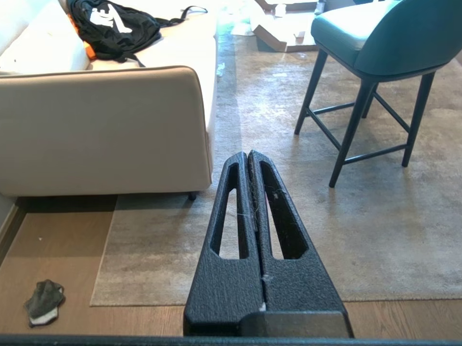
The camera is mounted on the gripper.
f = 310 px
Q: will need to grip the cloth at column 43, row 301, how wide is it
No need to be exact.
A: 4 inches
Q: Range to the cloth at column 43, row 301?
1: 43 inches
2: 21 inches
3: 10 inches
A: 1
